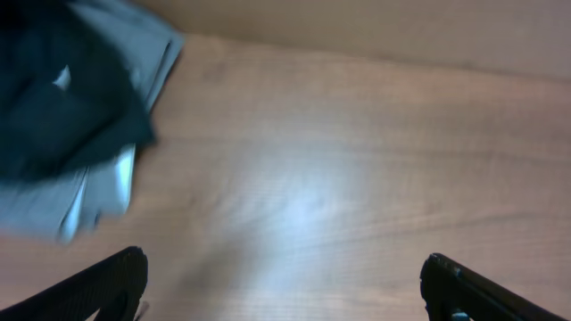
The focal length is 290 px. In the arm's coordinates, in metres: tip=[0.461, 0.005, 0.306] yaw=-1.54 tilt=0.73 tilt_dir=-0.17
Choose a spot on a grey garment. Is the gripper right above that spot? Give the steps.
Grey garment: at (98, 193)
Going straight down, the gripper lands at: (244, 242)
Gap right in the image ≈ -0.164 m
Gap up in the image ≈ 0.053 m
Image right, in the arm's axes = (cos(yaw), sin(yaw)) = (cos(-1.54), sin(-1.54)) = (0.031, -1.000)
Image up, in the arm's axes = (-sin(yaw), cos(yaw)) = (1.000, 0.031)
Move = gap right × image right + gap up × image up = -0.164 × (0.031, -1.000) + 0.053 × (1.000, 0.031) = (0.048, 0.166) m
New position = tip + move = (0.461, 0.005) + (0.048, 0.166) = (0.509, 0.171) m
Distance to move = √(0.048² + 0.166²) = 0.173 m
Lined up (within 0.02 m)? 0.173 ≥ 0.02, so no
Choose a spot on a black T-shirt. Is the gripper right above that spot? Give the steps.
Black T-shirt: at (62, 98)
Going straight down, the gripper lands at: (244, 242)
Gap right in the image ≈ -0.175 m
Gap up in the image ≈ 0.127 m
Image right, in the arm's axes = (cos(yaw), sin(yaw)) = (cos(-1.54), sin(-1.54)) = (0.031, -1.000)
Image up, in the arm's axes = (-sin(yaw), cos(yaw)) = (1.000, 0.031)
Move = gap right × image right + gap up × image up = -0.175 × (0.031, -1.000) + 0.127 × (1.000, 0.031) = (0.122, 0.179) m
New position = tip + move = (0.461, 0.005) + (0.122, 0.179) = (0.583, 0.184) m
Distance to move = √(0.122² + 0.179²) = 0.217 m
Lined up (within 0.02 m)? 0.217 ≥ 0.02, so no
